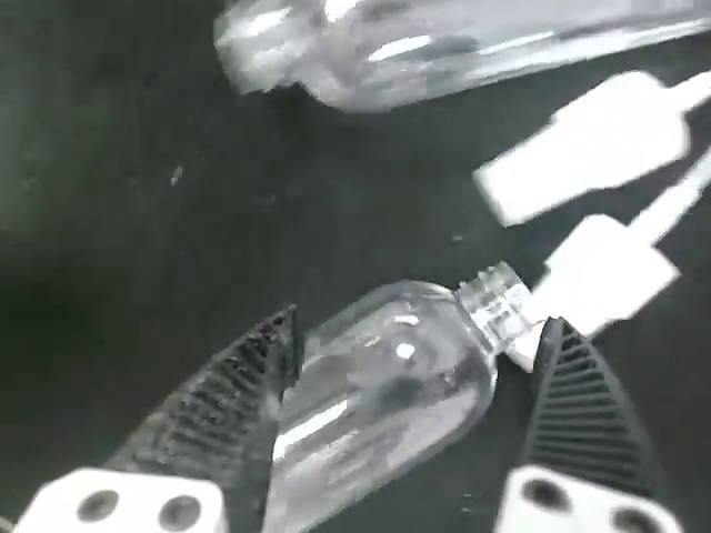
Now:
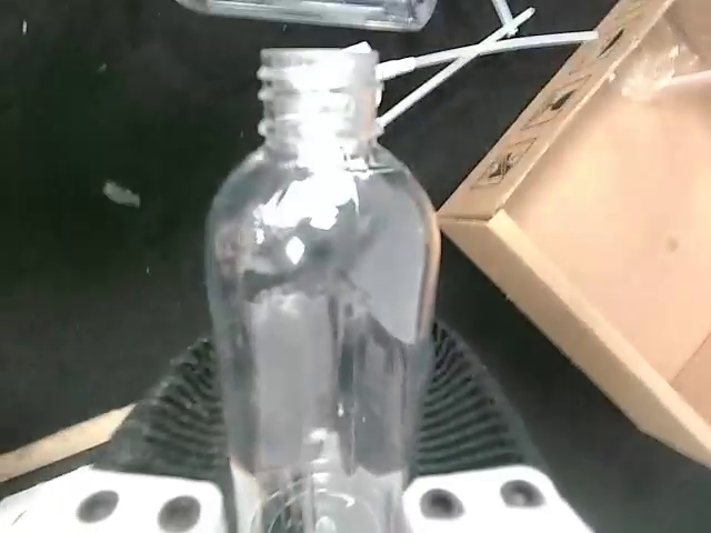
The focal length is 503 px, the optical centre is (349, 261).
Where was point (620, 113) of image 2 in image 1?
out of view
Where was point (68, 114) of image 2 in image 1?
[239, 261]
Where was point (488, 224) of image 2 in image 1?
out of view
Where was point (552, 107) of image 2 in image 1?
out of view
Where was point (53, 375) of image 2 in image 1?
out of view
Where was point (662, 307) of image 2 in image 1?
out of view
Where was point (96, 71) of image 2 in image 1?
[257, 201]
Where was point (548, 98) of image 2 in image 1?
out of view
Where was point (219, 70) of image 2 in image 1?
[405, 157]
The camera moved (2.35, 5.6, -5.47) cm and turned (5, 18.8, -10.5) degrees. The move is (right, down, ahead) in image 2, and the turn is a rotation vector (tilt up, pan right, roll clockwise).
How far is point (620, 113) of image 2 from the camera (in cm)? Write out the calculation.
In image 1: out of view, so can't triangulate
Estimated depth ~ 22.8 cm
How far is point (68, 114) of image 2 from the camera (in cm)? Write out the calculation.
In image 1: (239, 261)
Lens distortion: small
With the camera's turn undone = (239, 261) rotated by (-5, -18.8, 10.5) degrees = (43, 269)
Parallax in y = 269 - 114 = 155 px
Pixels from centre = 269 - 261 = 8 px
Depth = (focal length * move down - pixels from centre * move ahead) / parallax = (503 * 5.6 - 8 * (-5.47)) / 155 = (2816.8 - (-43.76)) / 155 = 2860.56 / 155 = 18.5 cm
